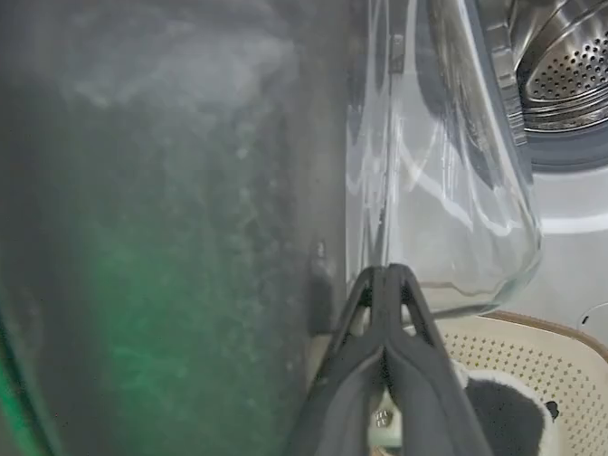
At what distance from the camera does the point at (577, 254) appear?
Around 20.6 inches.
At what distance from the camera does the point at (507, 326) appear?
Around 20.8 inches.
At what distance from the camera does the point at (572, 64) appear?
Around 28.5 inches.
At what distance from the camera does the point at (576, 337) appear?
Around 19.4 inches.
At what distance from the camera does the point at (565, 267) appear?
Around 21.3 inches.
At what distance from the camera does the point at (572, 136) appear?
Around 18.9 inches.
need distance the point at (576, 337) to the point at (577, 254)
Around 4.3 inches.
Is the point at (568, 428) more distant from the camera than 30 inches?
No.
